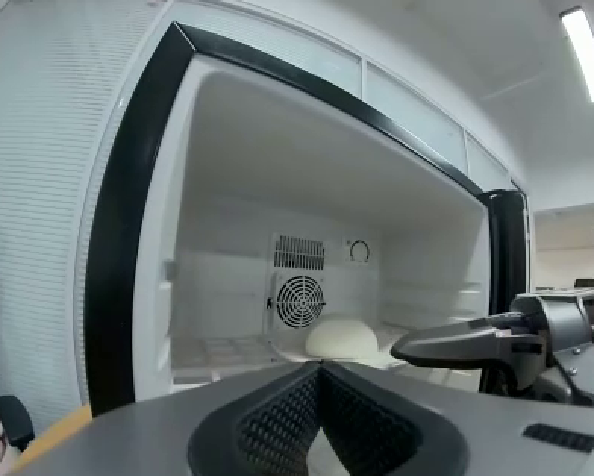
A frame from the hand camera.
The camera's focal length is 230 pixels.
As the crow flies, the surface at (215,279) to the surface at (302,322) is 14 centimeters.
The surface at (458,353) sits 12 centimeters from the camera.
From the surface at (347,447) to the surface at (449,156) it is 176 centimeters.
Of the surface at (347,447) and the surface at (185,223), the one farther from the camera is the surface at (185,223).
